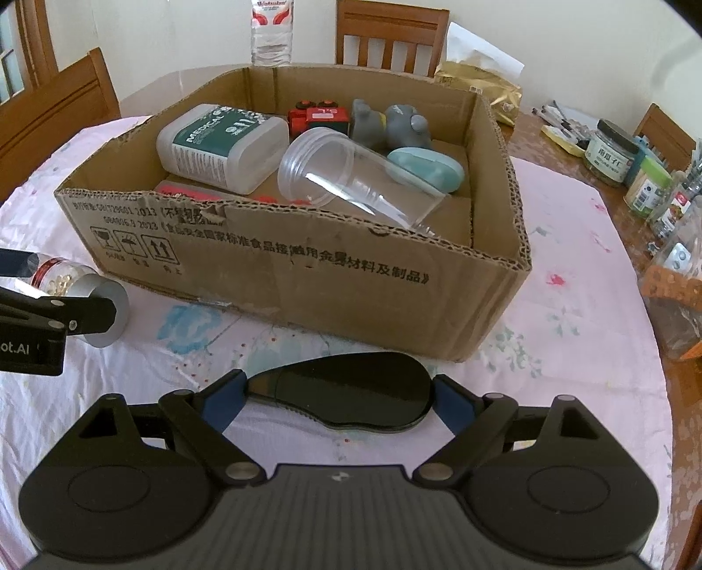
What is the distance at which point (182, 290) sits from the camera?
0.170 meters

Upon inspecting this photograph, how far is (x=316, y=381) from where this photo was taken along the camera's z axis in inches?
5.41

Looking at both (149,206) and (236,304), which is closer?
(149,206)

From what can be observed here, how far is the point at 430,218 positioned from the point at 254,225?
0.129 metres

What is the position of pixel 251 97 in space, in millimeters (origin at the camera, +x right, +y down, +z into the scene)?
(-97, -222, 298)

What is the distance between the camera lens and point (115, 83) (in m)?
1.084

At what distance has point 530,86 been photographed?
2.873ft

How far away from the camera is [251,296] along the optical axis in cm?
15.5

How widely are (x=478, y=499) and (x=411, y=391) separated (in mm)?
90

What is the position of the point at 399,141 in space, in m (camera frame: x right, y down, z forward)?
(0.048, -0.128, 0.238)

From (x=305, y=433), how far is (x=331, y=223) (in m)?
0.092

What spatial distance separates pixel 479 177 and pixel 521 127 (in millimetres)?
296

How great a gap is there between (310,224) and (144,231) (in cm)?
8.9

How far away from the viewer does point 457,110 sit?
0.861 ft

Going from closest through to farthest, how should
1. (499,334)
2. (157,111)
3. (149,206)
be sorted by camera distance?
(149,206) < (499,334) < (157,111)

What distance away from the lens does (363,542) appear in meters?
0.039

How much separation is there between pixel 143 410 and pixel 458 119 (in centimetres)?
33.2

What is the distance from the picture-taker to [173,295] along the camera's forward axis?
7.06 inches

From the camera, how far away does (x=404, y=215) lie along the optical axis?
14.2 centimetres

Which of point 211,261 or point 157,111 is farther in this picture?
point 157,111

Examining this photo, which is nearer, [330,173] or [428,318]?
[428,318]

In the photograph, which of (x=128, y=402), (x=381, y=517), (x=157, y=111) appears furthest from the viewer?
(x=157, y=111)

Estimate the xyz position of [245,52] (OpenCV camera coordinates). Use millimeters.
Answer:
(-378, -992, 982)
